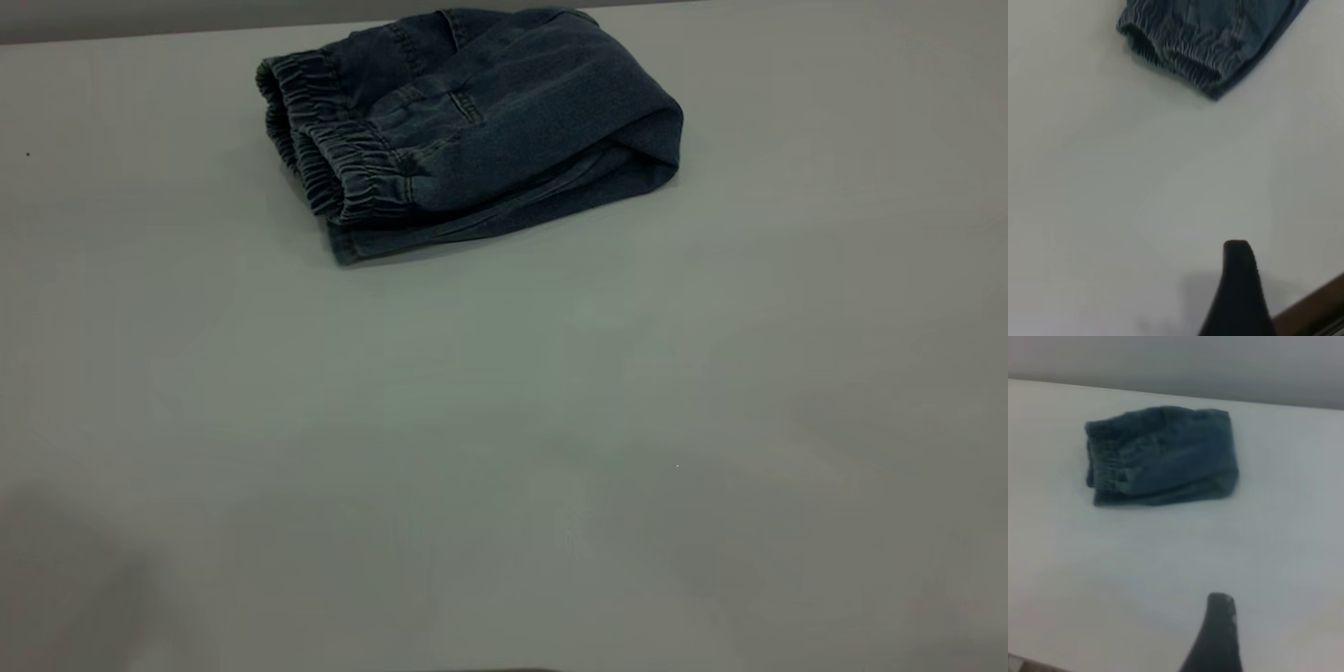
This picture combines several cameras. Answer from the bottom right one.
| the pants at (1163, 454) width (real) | 0.259 metres |
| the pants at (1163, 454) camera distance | 0.727 metres |
